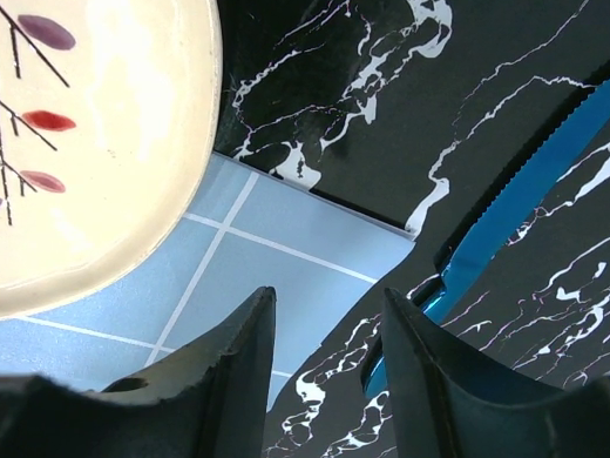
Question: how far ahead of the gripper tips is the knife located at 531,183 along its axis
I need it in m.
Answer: 0.052 m

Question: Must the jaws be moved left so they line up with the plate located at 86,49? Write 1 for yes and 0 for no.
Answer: 1

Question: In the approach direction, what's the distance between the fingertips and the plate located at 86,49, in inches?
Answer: 1.5 in

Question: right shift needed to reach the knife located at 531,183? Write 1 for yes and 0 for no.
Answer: 1

